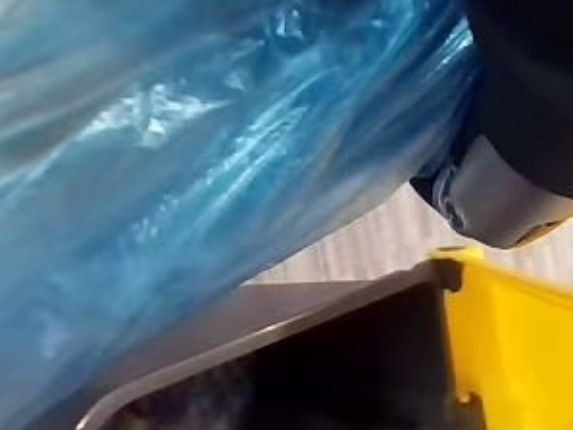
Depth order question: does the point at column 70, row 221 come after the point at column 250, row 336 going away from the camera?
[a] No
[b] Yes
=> [a]
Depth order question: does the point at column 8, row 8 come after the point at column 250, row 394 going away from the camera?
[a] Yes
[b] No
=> [b]
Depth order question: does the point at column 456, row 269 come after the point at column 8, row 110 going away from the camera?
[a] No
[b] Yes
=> [b]
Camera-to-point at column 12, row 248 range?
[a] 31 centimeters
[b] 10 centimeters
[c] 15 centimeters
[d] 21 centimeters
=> [b]
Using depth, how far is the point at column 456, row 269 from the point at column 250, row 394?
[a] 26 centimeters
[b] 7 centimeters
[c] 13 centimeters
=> [a]
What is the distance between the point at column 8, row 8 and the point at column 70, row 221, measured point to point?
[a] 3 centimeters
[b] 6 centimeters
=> [a]
